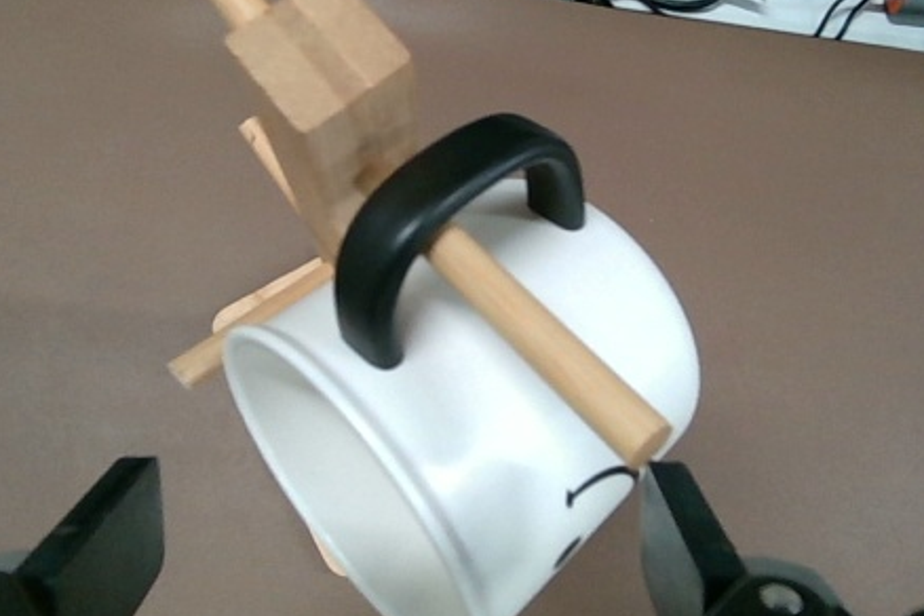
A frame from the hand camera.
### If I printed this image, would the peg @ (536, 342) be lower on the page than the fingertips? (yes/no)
no

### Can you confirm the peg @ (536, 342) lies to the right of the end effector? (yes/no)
yes

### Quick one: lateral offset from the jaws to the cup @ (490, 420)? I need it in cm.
right by 1.8 centimeters

